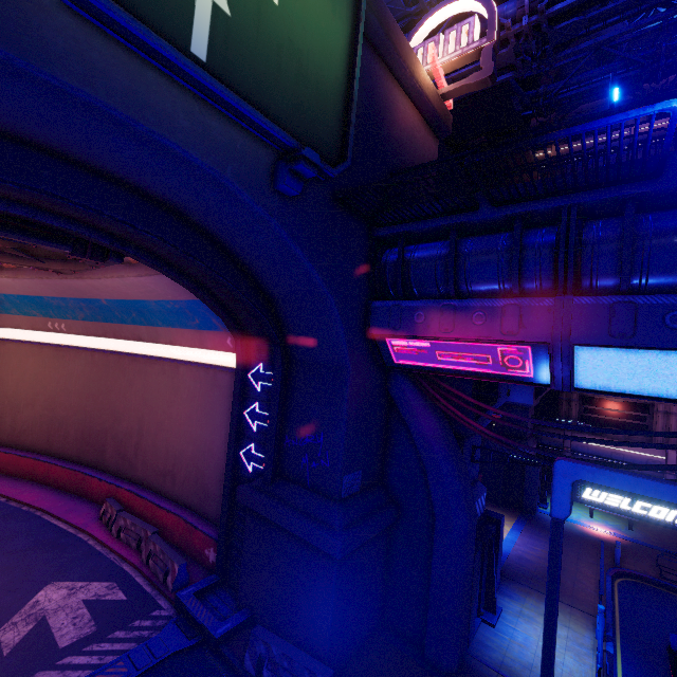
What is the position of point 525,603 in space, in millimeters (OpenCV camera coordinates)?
(6994, 9926, 12680)

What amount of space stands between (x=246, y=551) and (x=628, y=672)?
12.4m

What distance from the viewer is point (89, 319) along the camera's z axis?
1816 centimetres

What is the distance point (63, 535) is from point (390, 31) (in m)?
22.4

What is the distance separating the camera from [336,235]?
8.98 m

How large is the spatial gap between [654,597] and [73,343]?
3115 cm

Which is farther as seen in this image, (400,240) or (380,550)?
(380,550)

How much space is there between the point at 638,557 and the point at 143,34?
25824 millimetres

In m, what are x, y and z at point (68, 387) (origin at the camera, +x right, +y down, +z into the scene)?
(-15.44, 2.81, 19.34)

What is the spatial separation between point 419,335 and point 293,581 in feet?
26.1

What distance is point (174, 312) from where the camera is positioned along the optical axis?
14758 millimetres

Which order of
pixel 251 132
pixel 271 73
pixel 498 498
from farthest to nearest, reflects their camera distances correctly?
pixel 498 498
pixel 251 132
pixel 271 73

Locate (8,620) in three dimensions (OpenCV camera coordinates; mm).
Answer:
(-9902, 8471, 10172)

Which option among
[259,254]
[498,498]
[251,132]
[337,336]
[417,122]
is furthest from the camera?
[498,498]

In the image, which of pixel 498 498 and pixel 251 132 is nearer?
pixel 251 132

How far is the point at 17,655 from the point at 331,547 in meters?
9.06

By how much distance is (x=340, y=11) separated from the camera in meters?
7.65

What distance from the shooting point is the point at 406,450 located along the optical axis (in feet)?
36.5

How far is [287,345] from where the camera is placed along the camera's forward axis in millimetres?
11133

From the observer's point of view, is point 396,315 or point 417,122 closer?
point 396,315

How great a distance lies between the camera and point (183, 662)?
935 cm

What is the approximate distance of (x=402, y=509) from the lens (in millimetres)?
11031

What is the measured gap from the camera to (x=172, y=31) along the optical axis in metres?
4.86
